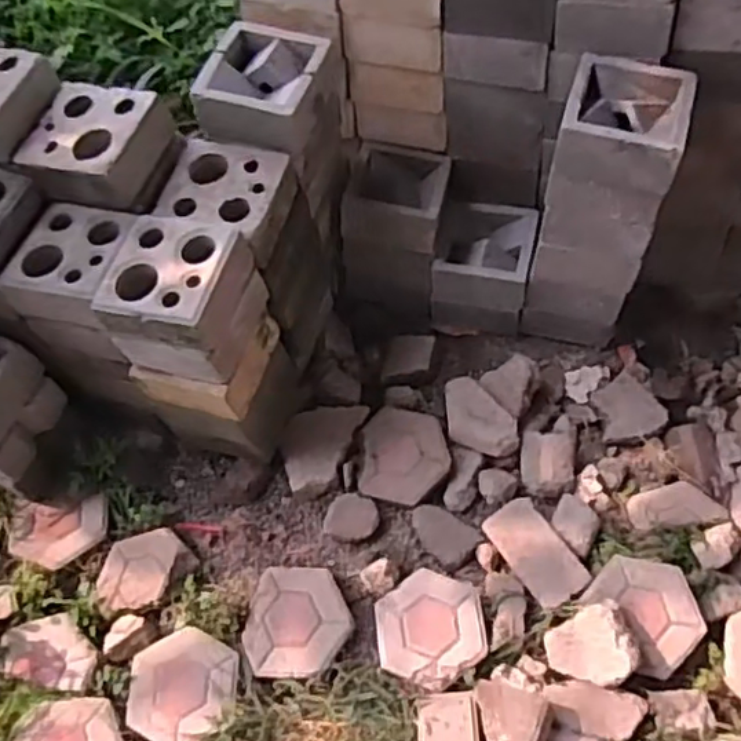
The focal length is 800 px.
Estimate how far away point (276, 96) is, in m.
1.43
